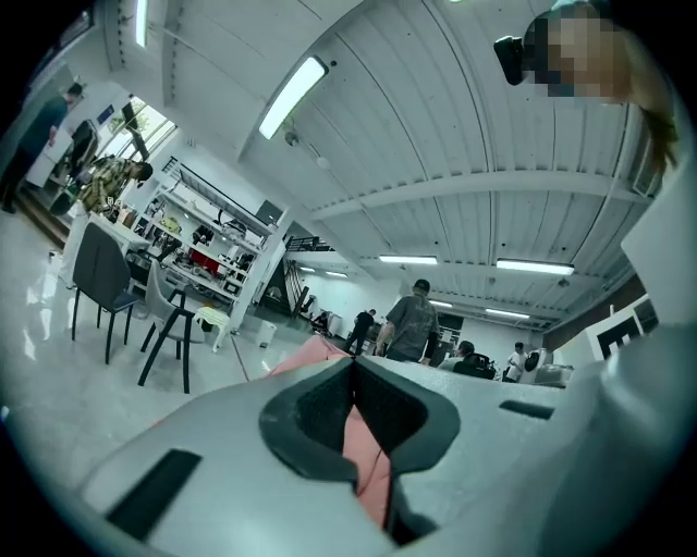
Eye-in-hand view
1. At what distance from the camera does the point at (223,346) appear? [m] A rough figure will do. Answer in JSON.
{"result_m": 1.8}
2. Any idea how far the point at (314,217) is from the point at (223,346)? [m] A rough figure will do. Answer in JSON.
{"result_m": 3.0}
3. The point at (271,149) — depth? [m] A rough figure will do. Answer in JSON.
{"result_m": 2.1}
